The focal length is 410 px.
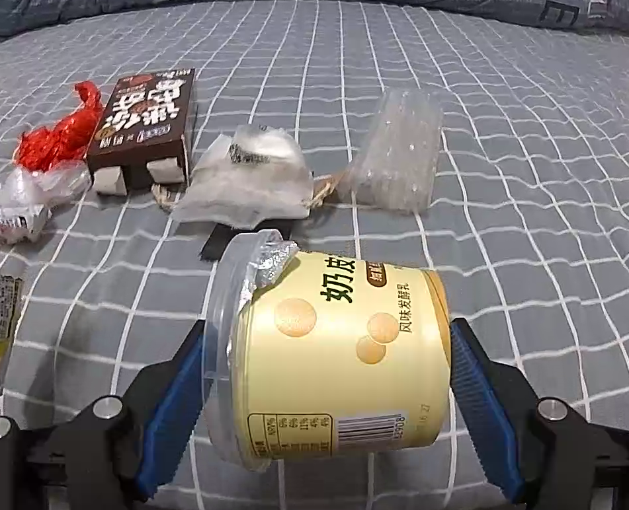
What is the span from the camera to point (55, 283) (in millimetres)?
259

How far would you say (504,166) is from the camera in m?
0.365

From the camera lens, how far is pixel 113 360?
221 mm

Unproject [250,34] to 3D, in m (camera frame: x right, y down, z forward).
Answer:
(-0.119, -0.393, 0.647)

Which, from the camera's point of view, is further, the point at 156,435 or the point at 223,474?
the point at 223,474

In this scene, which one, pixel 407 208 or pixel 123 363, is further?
pixel 407 208

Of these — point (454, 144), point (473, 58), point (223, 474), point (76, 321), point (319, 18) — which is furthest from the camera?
point (319, 18)

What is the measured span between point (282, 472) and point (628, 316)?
10.54 inches

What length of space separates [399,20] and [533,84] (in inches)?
13.83

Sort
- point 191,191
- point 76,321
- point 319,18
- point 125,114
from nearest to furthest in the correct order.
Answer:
point 76,321, point 191,191, point 125,114, point 319,18

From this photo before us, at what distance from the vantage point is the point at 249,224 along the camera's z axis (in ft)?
0.921

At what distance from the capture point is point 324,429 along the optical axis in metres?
0.103

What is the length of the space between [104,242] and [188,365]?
248mm

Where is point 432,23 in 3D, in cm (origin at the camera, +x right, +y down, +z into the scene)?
(24.6, -48.3, 72.8)

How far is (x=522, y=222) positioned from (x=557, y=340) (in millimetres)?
118

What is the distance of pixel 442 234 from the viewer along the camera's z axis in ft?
0.976

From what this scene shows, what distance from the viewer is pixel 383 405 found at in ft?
0.341

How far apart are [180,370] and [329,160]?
297 mm

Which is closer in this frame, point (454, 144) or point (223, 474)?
point (223, 474)

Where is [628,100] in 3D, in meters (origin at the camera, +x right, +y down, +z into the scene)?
(0.548, -0.262, 0.516)

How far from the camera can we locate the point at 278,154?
0.309 m

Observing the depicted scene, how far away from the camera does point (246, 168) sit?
11.75 inches

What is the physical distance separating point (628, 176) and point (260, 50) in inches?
21.60
